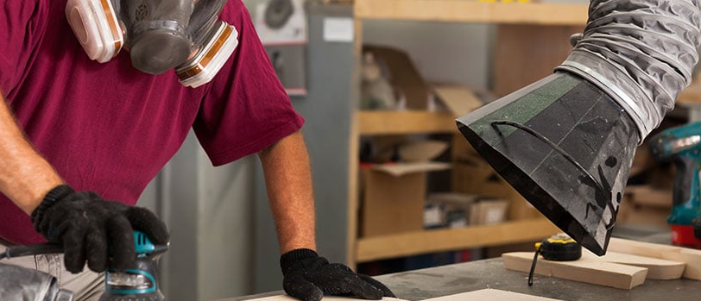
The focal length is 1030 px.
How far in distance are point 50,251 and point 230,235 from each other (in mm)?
3266

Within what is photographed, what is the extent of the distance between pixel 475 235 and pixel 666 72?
306 centimetres

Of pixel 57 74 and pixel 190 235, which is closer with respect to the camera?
pixel 57 74

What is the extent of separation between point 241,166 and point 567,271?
254cm

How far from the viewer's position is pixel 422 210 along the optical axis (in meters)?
4.48

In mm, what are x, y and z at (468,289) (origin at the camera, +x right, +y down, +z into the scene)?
(228, 269, 2006)

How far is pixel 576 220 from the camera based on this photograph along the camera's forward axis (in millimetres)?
1511

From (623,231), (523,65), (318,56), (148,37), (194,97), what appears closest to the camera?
(148,37)

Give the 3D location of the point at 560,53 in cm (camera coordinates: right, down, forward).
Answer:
(100, -46, 497)

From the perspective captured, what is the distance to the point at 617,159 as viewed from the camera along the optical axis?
153 cm

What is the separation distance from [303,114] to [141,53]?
241 centimetres

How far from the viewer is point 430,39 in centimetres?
533

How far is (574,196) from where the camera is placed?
148 centimetres

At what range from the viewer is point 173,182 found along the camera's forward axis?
4.23 m

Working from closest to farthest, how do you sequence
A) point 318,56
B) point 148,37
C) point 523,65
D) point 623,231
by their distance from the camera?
point 148,37
point 623,231
point 318,56
point 523,65

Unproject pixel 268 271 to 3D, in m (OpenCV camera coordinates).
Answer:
(-0.36, 0.52, 4.45)

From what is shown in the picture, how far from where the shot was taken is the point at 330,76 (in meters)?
4.07

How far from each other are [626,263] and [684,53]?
2.32 ft

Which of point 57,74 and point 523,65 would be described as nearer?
point 57,74

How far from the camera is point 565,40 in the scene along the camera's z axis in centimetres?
493

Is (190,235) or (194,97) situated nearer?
(194,97)

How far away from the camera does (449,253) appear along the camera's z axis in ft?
15.8

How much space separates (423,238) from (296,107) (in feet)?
2.62
